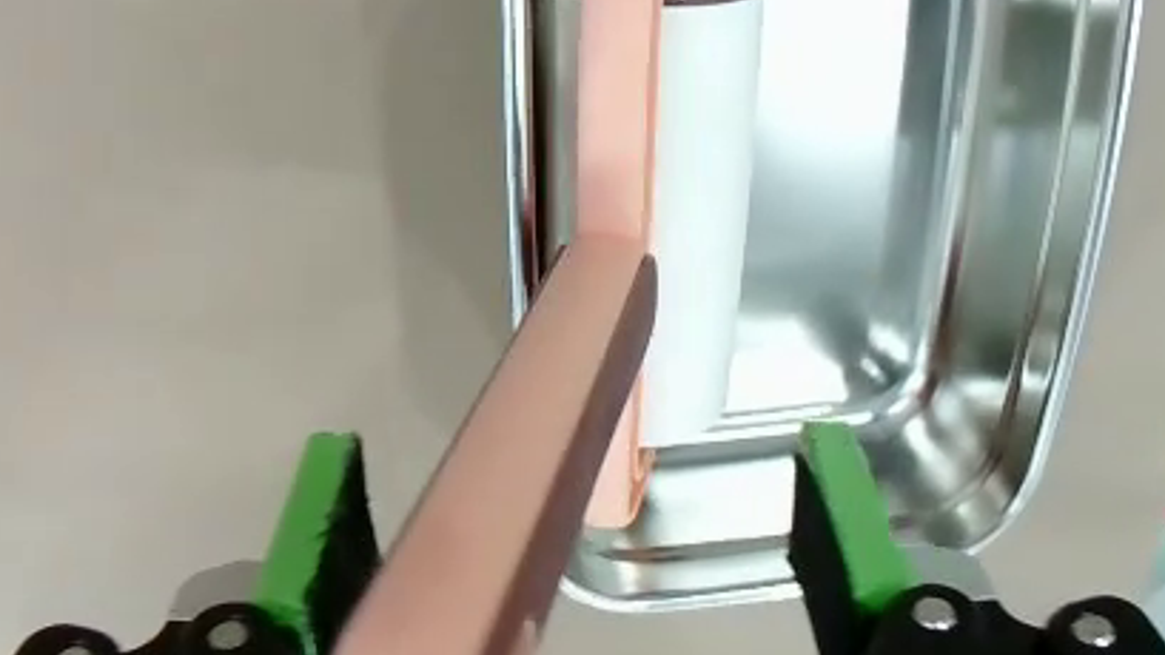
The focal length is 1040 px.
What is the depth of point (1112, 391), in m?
0.298
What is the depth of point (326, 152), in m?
0.237
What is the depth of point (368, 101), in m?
0.234
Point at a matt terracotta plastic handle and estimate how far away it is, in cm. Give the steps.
Location: (542, 448)
Edge pixels: (434, 476), (572, 545)
Apparent size = sqrt((572 - 434)**2 + (545 - 476)**2) = 154 px
Actual size ~ 2.1 cm
Depth = focal length * actual size / apparent size = 1040 * 2.1 / 154 = 14.2 cm
